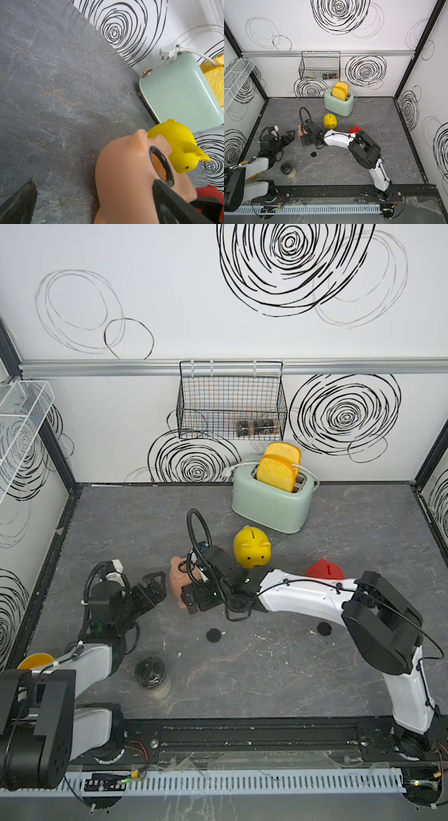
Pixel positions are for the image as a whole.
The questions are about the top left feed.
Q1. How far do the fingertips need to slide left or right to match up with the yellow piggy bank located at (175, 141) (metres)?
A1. 0.175 m right.

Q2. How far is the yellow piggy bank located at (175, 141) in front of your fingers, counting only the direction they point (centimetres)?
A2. 15.0 cm.

